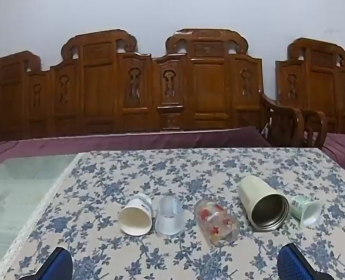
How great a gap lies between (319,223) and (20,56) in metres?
2.003

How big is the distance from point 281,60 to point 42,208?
162.5 centimetres

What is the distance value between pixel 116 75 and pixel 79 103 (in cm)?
29.9

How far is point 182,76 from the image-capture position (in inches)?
62.23

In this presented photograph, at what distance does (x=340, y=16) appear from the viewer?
1.441 meters

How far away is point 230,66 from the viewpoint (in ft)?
5.131

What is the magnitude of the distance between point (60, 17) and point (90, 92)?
0.622 meters

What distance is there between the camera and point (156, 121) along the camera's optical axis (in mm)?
1599

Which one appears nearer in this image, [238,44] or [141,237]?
[141,237]

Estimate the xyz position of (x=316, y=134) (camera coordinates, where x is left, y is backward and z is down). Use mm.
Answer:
(-721, -1143, -48)

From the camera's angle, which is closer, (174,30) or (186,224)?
(186,224)

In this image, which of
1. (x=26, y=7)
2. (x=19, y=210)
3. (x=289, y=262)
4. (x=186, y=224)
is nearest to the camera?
(x=289, y=262)

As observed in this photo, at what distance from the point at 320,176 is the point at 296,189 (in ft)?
0.472

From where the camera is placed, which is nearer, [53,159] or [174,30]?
[53,159]

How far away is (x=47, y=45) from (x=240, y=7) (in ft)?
4.397

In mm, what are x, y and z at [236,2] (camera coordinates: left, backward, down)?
(-410, -1489, -925)

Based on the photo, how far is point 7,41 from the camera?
1.576 m

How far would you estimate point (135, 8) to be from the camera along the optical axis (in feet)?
5.000

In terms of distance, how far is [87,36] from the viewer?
5.103ft

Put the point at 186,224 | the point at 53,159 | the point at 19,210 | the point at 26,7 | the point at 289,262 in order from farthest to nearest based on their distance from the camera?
1. the point at 26,7
2. the point at 53,159
3. the point at 19,210
4. the point at 186,224
5. the point at 289,262

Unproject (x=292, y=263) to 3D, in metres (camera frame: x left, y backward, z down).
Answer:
(-0.050, -0.088, 0.050)

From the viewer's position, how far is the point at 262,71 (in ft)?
5.251

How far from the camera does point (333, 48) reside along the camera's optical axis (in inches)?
58.76
